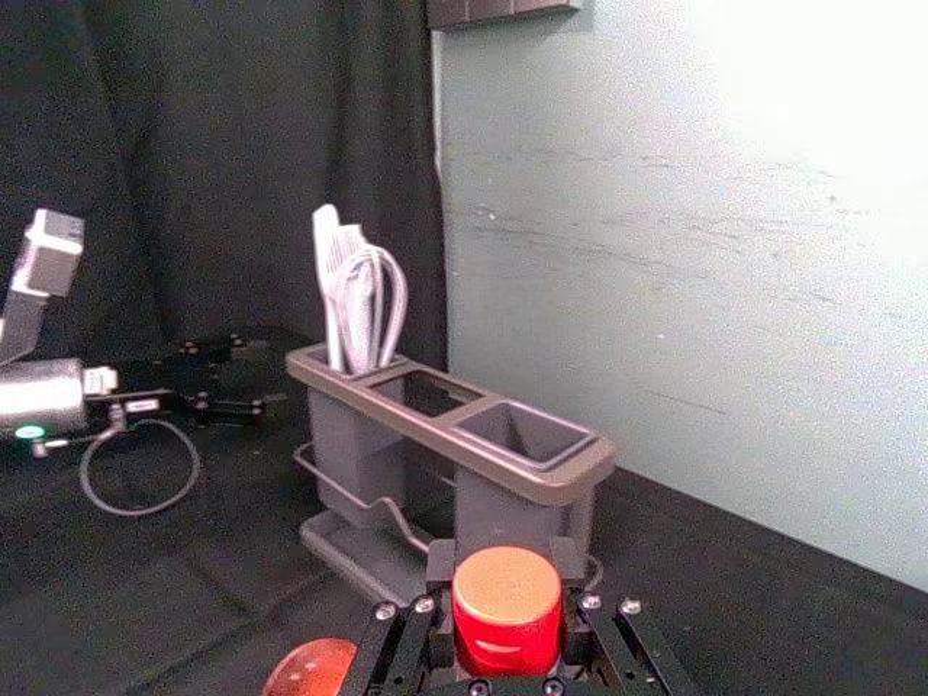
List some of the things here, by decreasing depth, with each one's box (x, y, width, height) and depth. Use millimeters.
white plastic fork: [334, 225, 47, 149]; 393 mm
gray utensil holder: [287, 345, 328, 207]; 267 mm

